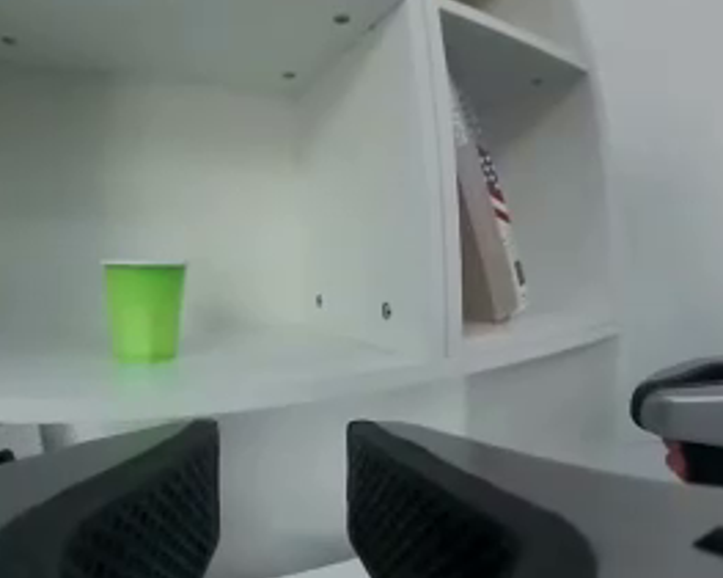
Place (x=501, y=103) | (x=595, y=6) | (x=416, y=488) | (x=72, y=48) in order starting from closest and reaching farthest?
(x=416, y=488) < (x=72, y=48) < (x=595, y=6) < (x=501, y=103)

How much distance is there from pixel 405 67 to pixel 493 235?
0.185 m

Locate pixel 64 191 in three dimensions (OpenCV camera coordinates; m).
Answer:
(-0.316, -0.098, 0.363)

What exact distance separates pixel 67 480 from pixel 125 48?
1.429 feet

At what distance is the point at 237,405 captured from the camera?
24.7 centimetres

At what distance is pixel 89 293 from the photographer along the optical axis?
1.270 feet

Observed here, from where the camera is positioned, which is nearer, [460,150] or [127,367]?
[127,367]

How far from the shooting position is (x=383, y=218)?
367 mm

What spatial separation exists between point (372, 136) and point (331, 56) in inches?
4.70

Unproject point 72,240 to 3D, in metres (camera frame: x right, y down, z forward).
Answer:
(-0.306, -0.044, 0.373)

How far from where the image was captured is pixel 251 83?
45.0cm

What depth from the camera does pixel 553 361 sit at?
0.567 m

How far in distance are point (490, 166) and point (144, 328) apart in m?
0.373

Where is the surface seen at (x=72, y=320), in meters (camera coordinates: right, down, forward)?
(-0.304, 0.043, 0.379)

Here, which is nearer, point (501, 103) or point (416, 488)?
point (416, 488)

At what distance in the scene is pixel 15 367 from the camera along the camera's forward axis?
0.231 m

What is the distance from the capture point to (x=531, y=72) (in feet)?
1.523

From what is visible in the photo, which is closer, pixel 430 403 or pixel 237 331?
pixel 237 331

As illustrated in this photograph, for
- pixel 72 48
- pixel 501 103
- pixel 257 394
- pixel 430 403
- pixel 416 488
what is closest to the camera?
pixel 416 488

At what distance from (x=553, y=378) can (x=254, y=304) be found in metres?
0.412

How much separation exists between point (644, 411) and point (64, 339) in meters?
0.455

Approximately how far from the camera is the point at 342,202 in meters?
0.423

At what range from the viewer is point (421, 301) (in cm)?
33.3
